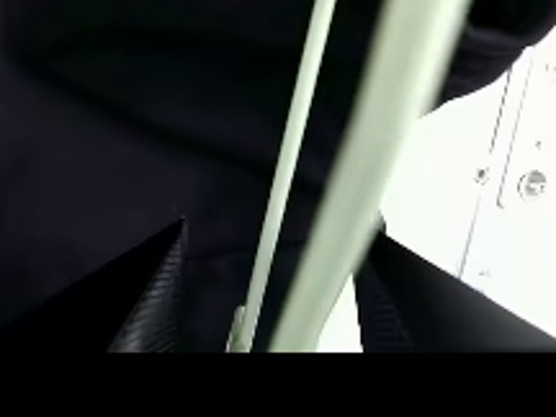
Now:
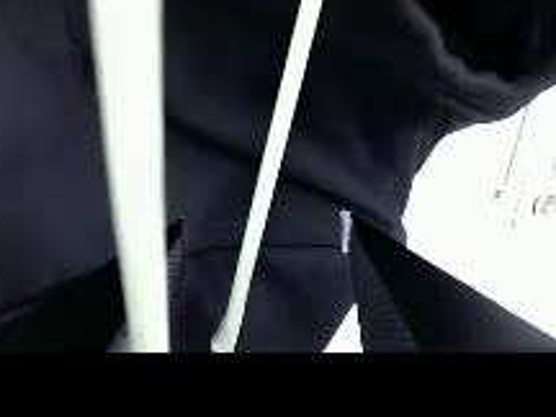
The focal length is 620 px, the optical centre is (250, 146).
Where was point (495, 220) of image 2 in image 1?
[479, 201]
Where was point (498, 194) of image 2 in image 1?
[480, 173]
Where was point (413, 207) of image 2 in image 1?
[394, 195]
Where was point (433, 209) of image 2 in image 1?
[415, 196]
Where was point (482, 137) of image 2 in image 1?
[462, 117]
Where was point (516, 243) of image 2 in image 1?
[502, 223]
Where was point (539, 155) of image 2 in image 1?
[522, 132]
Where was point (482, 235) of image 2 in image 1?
[467, 218]
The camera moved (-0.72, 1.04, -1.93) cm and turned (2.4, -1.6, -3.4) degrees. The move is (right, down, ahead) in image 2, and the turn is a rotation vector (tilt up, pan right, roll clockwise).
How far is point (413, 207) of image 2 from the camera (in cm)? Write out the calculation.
Match in image 1: (394, 195)
Lens distortion: small
Corrected for the turn = (394, 195) rotated by (-2.4, 1.6, 3.4) degrees = (409, 231)
Parallax in y = 231 - 207 = 24 px
Pixels from centre = 231 - 146 = 85 px
Depth = (focal length × move down - pixels from centre × move ahead) / parallax = (620 × 1.04 - 85 × (-1.93)) / 24 = (644.8 - (-164.05)) / 24 = 808.85 / 24 = 33.7 cm
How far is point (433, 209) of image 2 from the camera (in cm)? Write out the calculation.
Match in image 1: (415, 196)
Lens distortion: small
Corrected for the turn = (415, 196) rotated by (-2.4, 1.6, 3.4) degrees = (430, 233)
Parallax in y = 233 - 209 = 24 px
Pixels from centre = 233 - 146 = 87 px
Depth = (focal length × move down - pixels from centre × move ahead) / parallax = (620 × 1.04 - 87 × (-1.93)) / 24 = (644.8 - (-167.91)) / 24 = 812.71 / 24 = 33.9 cm
